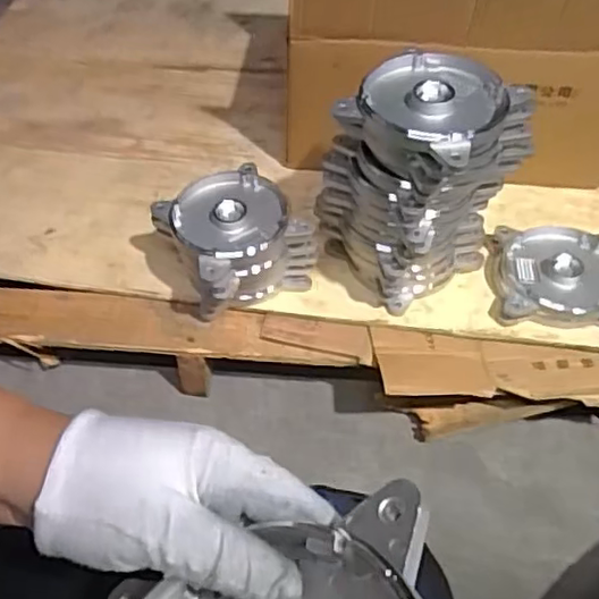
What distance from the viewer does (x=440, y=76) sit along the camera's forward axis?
0.701 metres

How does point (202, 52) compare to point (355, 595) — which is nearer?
point (355, 595)

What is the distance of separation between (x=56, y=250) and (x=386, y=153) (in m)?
0.455

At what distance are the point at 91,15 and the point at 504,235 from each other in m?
0.863

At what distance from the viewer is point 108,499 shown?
245 millimetres

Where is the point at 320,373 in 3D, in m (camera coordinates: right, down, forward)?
(0.023, 0.090, 0.862)

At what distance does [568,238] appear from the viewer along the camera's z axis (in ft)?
2.801

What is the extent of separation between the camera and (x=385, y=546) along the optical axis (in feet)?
0.800

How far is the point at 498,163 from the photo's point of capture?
0.714m

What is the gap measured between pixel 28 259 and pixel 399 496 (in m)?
0.733

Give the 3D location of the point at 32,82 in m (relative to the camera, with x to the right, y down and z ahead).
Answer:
(-0.448, -0.364, 1.112)

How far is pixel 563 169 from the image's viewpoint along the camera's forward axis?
0.944m

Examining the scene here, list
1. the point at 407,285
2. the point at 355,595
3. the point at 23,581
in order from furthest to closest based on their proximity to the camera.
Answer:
the point at 407,285 → the point at 23,581 → the point at 355,595

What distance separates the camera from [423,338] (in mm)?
814

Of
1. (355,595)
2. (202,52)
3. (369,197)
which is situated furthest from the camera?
(202,52)

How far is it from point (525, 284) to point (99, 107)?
68.1 cm

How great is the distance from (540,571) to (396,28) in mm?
621

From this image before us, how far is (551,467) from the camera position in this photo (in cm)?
82.8

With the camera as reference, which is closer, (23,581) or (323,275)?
(23,581)

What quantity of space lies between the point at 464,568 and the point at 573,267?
1.169ft

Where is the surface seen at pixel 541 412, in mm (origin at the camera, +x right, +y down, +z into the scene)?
(270, 126, 814)

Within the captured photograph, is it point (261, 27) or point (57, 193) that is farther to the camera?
point (261, 27)

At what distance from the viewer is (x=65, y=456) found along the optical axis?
0.250m
